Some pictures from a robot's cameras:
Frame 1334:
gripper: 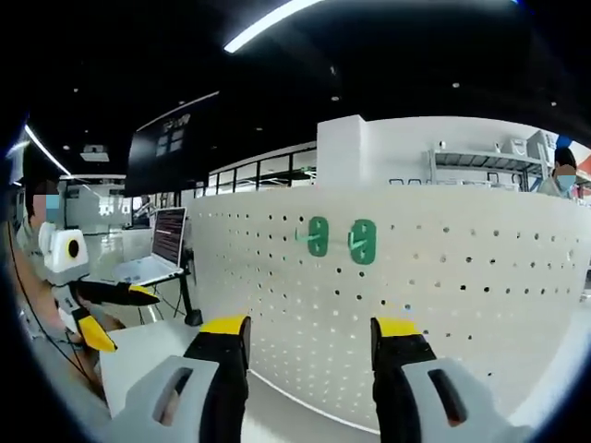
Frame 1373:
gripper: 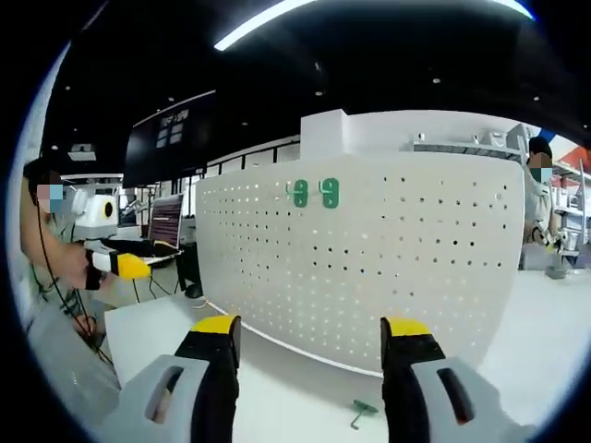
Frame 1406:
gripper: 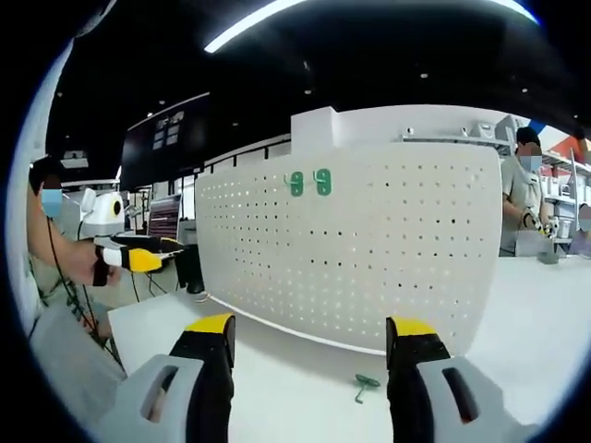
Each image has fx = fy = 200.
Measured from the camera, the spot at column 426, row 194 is 242 millimeters away.
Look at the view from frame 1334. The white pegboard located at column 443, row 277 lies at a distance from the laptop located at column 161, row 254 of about 926 millimeters.
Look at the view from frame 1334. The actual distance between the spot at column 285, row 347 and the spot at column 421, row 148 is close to 2746 millimeters.
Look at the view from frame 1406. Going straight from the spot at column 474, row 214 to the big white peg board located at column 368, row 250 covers 180 millimeters.
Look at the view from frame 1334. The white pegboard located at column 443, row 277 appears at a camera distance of 139 millimeters.
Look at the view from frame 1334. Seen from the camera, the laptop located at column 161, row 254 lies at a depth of 678 millimeters.
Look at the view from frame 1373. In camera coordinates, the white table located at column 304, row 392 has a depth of 235 millimeters.
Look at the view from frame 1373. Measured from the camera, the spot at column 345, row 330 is 290 millimeters away.
